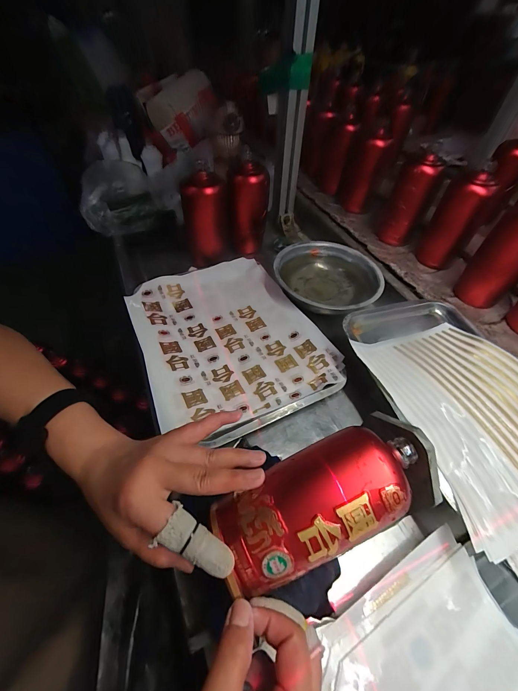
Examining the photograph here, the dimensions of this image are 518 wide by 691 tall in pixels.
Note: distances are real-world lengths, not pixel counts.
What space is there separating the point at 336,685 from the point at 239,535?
15.2 centimetres

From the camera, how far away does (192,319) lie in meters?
0.50

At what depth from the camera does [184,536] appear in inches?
8.18

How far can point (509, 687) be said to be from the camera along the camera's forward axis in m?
0.24

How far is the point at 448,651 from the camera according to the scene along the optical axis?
254 mm

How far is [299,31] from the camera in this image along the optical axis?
0.53 metres

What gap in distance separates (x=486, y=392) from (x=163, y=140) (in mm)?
856

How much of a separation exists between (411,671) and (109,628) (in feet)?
0.94

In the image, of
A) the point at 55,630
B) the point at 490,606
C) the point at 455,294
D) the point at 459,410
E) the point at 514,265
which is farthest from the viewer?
the point at 455,294

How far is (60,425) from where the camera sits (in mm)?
272

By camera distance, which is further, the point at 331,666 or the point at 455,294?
the point at 455,294

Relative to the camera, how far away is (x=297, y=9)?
503mm

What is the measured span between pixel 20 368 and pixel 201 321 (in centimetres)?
25.8

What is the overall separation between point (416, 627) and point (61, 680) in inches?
11.55

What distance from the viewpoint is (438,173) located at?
0.55 metres

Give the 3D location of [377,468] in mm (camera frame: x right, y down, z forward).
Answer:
(96, 99, 228)

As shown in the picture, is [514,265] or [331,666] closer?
[331,666]

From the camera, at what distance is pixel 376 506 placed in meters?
0.22

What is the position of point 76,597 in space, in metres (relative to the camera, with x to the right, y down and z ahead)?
(-0.155, 0.214, 0.240)

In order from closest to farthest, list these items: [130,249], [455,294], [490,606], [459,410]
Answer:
[490,606], [459,410], [455,294], [130,249]

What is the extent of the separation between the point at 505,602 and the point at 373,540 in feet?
0.43

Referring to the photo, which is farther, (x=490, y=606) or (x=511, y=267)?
(x=511, y=267)

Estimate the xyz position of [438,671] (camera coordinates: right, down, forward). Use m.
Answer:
(0.156, 0.284, 0.246)
